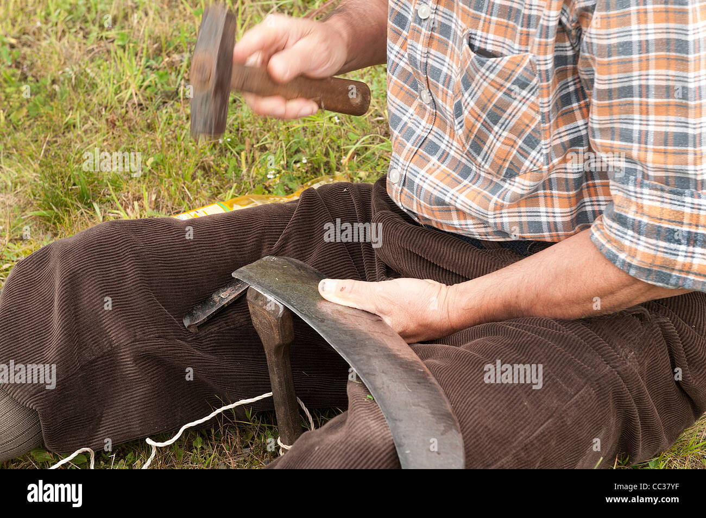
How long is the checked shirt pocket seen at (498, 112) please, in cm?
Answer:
approximately 14.1 cm
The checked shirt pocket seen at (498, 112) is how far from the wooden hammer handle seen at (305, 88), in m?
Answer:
approximately 0.237 m
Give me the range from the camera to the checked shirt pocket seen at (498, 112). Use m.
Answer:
approximately 0.960 m
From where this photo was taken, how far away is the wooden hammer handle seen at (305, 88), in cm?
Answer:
approximately 109.4 cm
